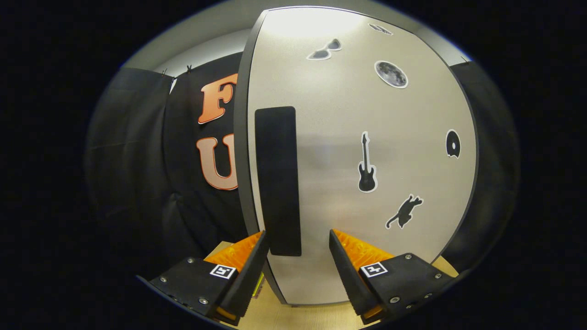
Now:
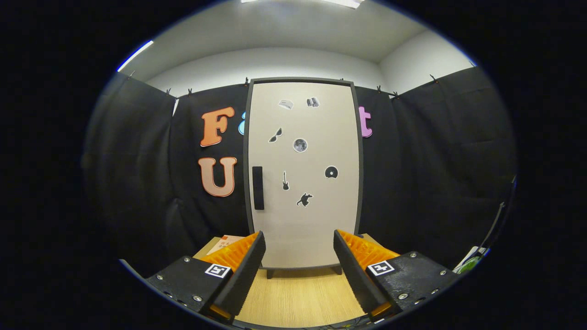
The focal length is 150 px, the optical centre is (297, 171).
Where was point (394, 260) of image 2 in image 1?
on the gripper
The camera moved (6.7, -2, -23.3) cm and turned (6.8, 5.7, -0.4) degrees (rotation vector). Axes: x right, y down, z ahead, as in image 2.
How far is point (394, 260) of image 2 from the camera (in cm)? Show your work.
In image 1: it moves with the camera, so can't triangulate
Depth by eye ≈ 6.2 cm
